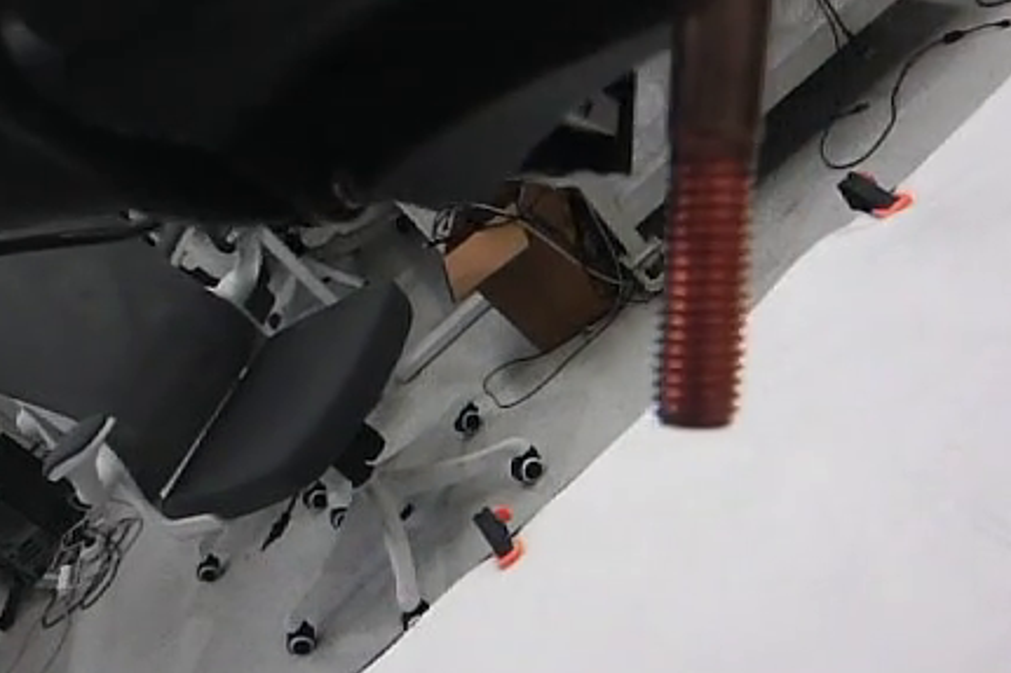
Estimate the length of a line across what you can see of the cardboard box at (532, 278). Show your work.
Actual size ≈ 30.7 cm
Endpoints: (499, 217), (566, 338)
Size in the image = √((566 − 499)² + (338 − 217)²) = 138 px
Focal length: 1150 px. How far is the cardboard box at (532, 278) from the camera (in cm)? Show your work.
Distance = focal length × actual size ÷ size in the image = 1150 × 30.7 ÷ 138 = 255.8 cm
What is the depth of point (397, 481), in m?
2.582
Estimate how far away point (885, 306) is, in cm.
60.1
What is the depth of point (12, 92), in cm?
11.8
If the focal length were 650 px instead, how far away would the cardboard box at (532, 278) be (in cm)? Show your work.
Distance = focal length × actual size ÷ size in the image = 650 × 30.7 ÷ 138 = 144.6 cm
